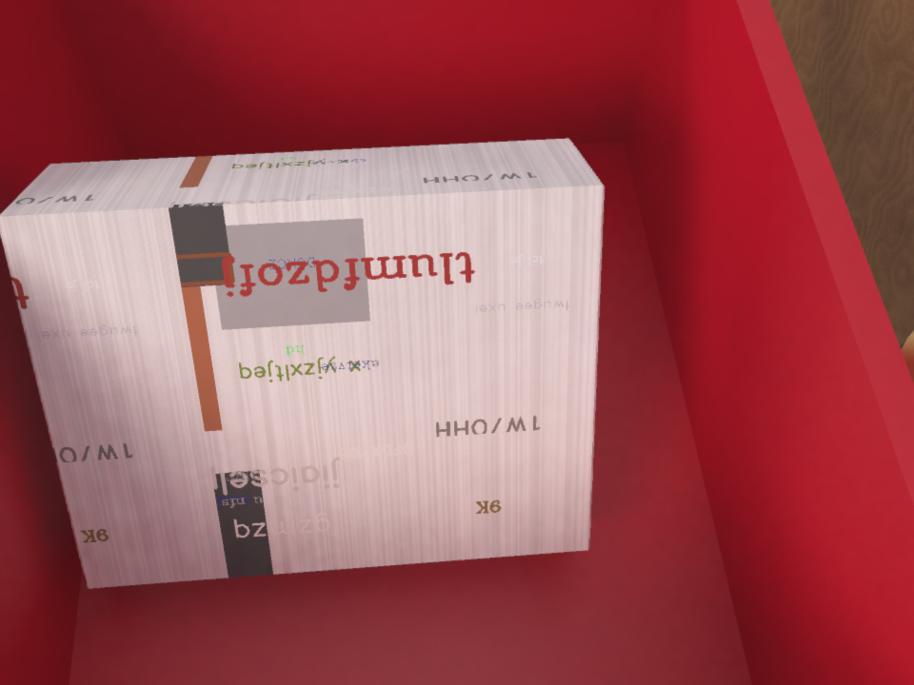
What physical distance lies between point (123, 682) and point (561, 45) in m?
0.35

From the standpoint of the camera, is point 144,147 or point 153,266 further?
point 144,147

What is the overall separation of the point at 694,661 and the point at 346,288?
0.21 meters

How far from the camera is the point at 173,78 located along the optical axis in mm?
494

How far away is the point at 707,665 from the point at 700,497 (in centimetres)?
7.5

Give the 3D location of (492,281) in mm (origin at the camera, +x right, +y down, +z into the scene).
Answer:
(12, -21, 345)

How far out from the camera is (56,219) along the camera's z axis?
1.056 feet

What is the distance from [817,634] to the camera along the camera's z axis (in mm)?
337

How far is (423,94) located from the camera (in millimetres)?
518

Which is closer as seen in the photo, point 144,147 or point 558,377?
point 558,377

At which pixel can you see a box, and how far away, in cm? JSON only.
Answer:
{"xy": [315, 355], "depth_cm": 35.2}

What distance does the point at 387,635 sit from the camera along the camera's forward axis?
41.3 cm

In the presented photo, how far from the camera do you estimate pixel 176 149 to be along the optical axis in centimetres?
53.6

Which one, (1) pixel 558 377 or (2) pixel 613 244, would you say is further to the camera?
(2) pixel 613 244

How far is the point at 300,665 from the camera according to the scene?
0.41 m

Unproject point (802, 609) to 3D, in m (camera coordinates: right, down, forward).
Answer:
(0.121, 0.094, 0.349)

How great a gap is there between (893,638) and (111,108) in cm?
42.7

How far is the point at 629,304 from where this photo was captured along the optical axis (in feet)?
1.65
